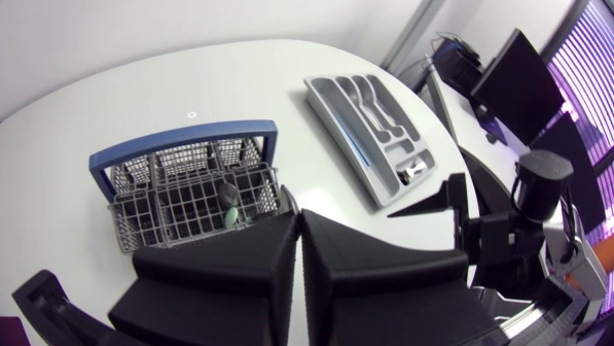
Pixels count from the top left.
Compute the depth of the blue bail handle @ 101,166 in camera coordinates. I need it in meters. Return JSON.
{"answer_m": 0.155}

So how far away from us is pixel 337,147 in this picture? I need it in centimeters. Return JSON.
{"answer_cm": 54.7}

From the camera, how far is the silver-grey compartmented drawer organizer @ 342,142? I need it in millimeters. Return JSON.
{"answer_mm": 508}

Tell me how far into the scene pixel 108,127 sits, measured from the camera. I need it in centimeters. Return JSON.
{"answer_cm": 36.2}

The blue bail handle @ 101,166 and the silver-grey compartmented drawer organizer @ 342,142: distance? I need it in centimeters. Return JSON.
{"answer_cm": 45.0}

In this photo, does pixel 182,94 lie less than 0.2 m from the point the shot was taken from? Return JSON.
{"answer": false}

